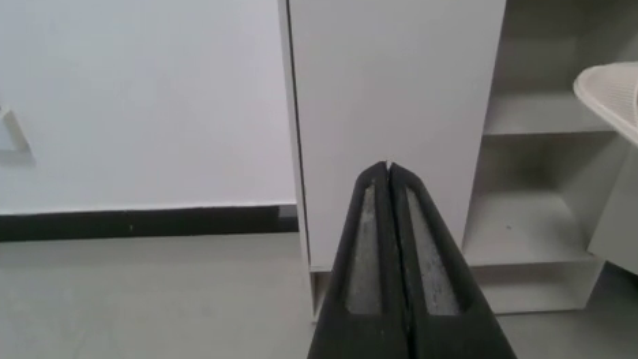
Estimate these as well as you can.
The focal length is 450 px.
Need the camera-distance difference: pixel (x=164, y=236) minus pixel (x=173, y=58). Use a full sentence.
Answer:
With pixel (x=173, y=58) set to zero depth, pixel (x=164, y=236) sits at 17.2 cm.
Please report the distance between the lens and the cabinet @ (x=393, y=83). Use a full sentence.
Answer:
The cabinet @ (x=393, y=83) is at a depth of 52.0 cm.
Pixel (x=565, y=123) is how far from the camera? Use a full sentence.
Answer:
The camera is separated from pixel (x=565, y=123) by 62.4 cm.
